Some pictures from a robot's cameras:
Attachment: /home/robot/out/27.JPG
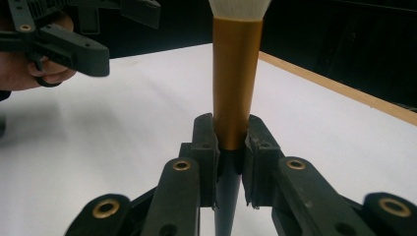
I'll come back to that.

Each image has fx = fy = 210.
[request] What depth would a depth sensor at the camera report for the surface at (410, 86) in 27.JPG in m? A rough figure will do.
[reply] Approx. 1.53 meters
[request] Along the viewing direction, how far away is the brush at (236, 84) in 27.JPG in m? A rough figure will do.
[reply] Approx. 0.07 meters
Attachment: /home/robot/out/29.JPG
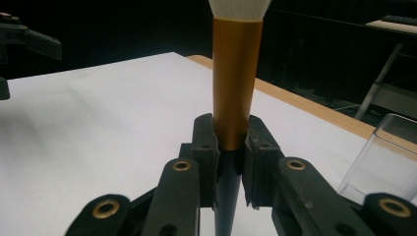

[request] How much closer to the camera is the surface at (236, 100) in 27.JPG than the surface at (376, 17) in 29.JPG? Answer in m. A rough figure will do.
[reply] 1.39 meters
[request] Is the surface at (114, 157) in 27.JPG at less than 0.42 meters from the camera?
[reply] Yes
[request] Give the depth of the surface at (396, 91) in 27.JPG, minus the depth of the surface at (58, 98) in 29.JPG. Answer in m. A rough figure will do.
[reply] 1.24 meters
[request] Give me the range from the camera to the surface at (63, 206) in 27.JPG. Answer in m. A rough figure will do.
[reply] Approx. 0.18 meters
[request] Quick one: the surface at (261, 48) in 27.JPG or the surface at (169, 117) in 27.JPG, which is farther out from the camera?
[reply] The surface at (261, 48) in 27.JPG
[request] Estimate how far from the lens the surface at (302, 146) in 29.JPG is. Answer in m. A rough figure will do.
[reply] Approx. 0.31 meters
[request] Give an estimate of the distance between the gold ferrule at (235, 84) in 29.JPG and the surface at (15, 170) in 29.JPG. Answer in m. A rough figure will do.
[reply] Approx. 0.28 meters
